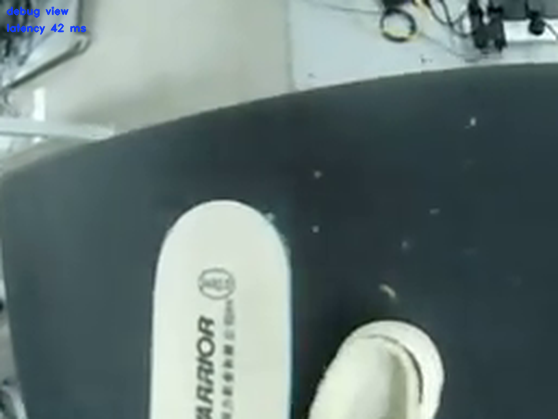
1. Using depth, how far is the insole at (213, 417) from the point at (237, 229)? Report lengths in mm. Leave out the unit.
75
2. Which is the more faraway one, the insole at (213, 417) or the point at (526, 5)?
point at (526, 5)
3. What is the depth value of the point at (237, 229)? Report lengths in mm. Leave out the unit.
170
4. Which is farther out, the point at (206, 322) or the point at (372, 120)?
point at (372, 120)
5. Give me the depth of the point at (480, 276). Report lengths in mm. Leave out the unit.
287
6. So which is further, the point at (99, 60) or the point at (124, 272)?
point at (99, 60)
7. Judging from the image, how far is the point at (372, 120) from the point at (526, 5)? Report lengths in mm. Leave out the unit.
738
